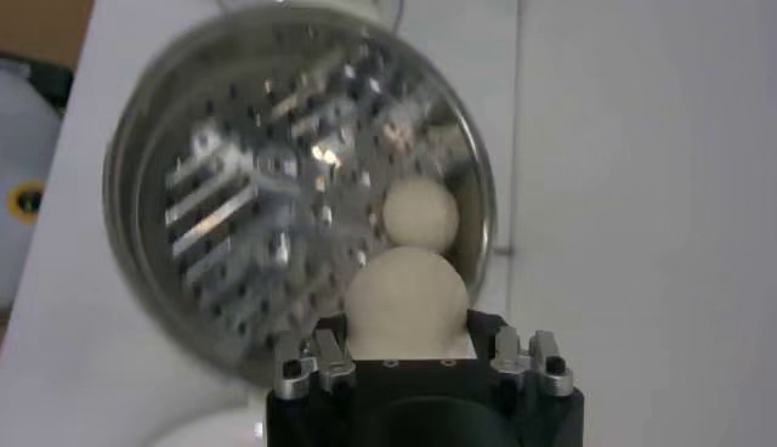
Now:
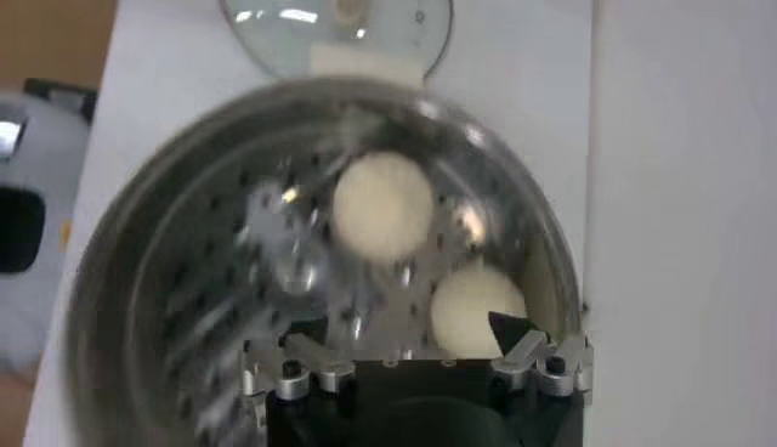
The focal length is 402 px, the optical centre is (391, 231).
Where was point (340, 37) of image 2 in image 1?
out of view
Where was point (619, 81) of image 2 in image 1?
[534, 51]
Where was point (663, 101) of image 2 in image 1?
[564, 63]
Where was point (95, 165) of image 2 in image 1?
[87, 65]
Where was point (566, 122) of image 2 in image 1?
[492, 80]
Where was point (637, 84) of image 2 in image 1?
[547, 52]
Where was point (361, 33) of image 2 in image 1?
out of view
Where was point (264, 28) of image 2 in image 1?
out of view
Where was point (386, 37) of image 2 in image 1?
out of view
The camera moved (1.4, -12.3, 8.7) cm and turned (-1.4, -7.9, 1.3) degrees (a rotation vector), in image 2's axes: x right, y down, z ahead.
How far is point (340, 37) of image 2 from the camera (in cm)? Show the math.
Same point in image 1: out of view, so can't triangulate
Depth by eye ≈ 46.9 cm
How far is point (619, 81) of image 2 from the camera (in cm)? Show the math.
Same point in image 1: (534, 51)
Lens distortion: small
Without the rotation = (534, 51) rotated by (1.4, 7.9, -1.3) degrees = (598, 23)
Disparity in y = 23 - 81 = -58 px
Pixels from centre = 23 - 231 = -208 px
Depth = (focal length × move down - pixels from centre × move ahead) / disparity = (402 × (-12.3) - (-208) × 8.7) / (-58) = (-4944.6 - (-1809.6)) / (-58) = -3135 / (-58) = 54.1 cm
